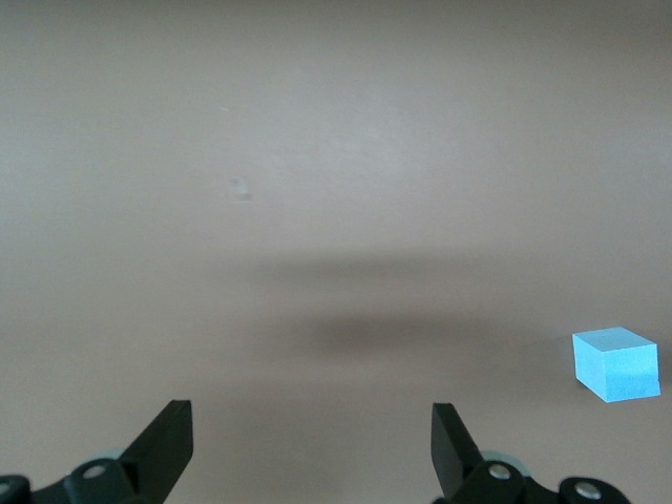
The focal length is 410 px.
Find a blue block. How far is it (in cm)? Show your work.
Pixel: (614, 359)
Opposite edges: (613, 327), (619, 401)
Span in the image = sqrt((619 - 613)^2 + (401 - 327)^2) = 74 px
Real span: about 8.6 cm
Distance from the camera = focal length * real span / span in the image = 410 * 8.6 / 74 = 47.6 cm
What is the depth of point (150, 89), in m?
0.465
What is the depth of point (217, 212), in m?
0.485
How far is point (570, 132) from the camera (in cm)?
45.7
